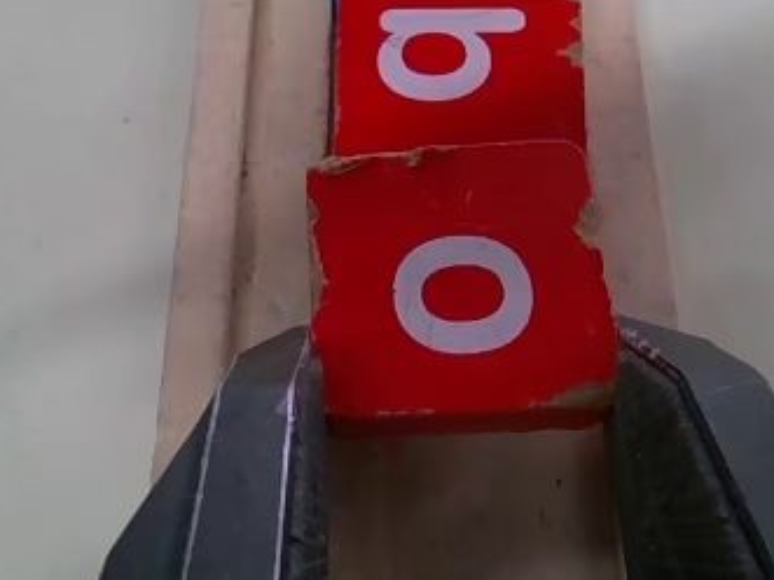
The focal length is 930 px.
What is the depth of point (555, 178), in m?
0.10
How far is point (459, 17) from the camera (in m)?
0.12
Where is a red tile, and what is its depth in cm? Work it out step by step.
Location: (464, 316)
Endpoints: (319, 297), (601, 280)
Size in pixels = √((601 - 319)² + (297 - 280)²) = 283 px
True size ≈ 2.9 cm
Depth = focal length · true size / size in pixels = 930 · 2.9 / 283 = 9.5 cm
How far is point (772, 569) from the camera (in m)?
0.06
